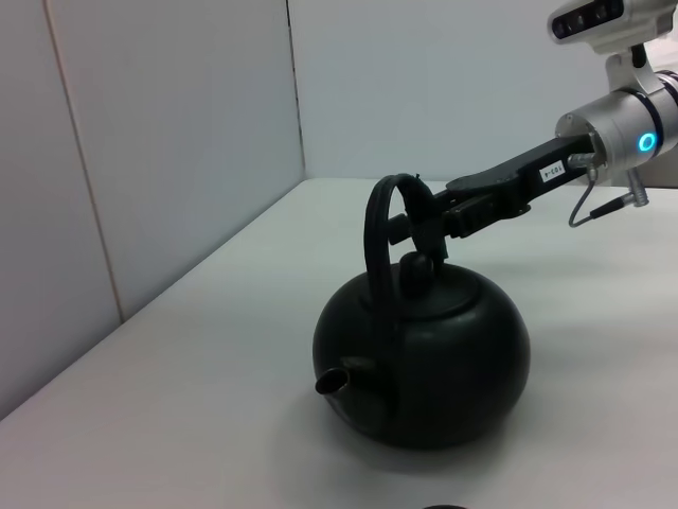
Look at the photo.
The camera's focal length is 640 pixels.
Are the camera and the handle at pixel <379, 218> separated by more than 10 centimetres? yes
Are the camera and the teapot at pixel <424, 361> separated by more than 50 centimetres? no
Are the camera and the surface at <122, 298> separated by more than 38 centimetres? yes
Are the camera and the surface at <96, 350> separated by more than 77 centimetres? no
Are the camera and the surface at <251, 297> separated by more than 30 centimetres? yes
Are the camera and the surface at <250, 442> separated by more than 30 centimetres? yes
